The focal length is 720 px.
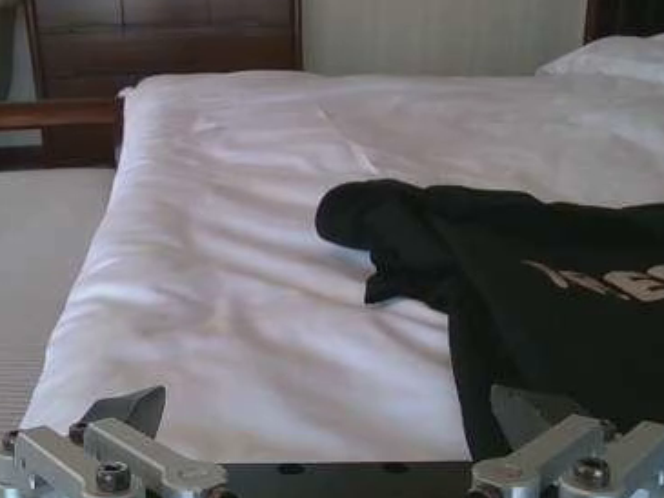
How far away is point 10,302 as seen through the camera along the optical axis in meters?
0.913

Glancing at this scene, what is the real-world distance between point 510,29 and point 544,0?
22.4cm

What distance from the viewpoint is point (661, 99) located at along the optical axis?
4.191 ft

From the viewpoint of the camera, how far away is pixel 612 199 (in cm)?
74.7

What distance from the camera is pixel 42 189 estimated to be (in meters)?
1.399

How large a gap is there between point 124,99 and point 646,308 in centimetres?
139.7

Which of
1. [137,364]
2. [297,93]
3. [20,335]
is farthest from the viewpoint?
[297,93]

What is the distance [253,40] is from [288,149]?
2267 millimetres

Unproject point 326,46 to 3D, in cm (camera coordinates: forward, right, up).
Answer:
(358.7, -2.9, 101.7)

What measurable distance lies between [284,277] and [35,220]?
827 mm

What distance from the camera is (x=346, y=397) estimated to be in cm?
38.8

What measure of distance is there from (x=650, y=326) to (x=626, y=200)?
0.326m

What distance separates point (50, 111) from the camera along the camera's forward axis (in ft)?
5.251

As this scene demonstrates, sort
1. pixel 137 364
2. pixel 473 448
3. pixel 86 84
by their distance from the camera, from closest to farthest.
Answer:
1. pixel 473 448
2. pixel 137 364
3. pixel 86 84

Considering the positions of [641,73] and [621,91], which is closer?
[621,91]

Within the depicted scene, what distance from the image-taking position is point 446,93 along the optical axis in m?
1.324

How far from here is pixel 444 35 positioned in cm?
367.4

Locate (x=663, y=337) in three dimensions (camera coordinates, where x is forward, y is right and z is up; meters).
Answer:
(0.435, 0.195, -0.052)

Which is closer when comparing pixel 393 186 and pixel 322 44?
pixel 393 186

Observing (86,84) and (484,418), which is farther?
(86,84)

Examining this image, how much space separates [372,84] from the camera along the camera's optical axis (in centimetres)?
144.9

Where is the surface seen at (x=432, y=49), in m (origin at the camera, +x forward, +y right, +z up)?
(3.688, 0.509, 1.019)
